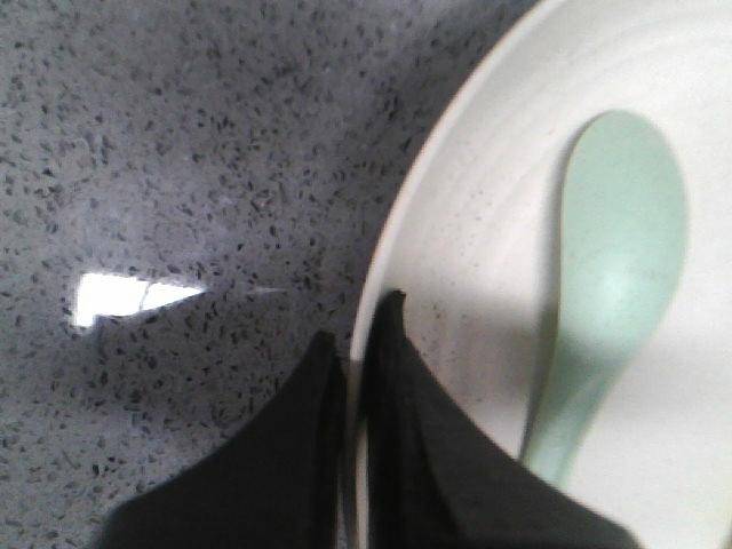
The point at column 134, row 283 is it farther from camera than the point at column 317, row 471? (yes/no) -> yes
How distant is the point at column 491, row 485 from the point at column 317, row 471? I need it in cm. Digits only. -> 2.2
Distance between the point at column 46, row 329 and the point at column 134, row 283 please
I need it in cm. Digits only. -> 2.4
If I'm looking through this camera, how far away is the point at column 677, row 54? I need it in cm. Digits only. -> 15.6
